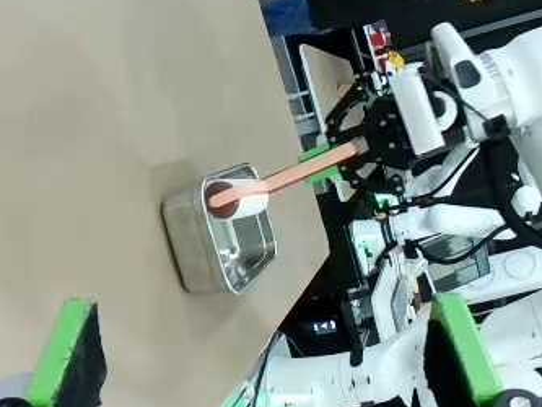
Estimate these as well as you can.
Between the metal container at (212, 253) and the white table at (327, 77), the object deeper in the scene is the white table.
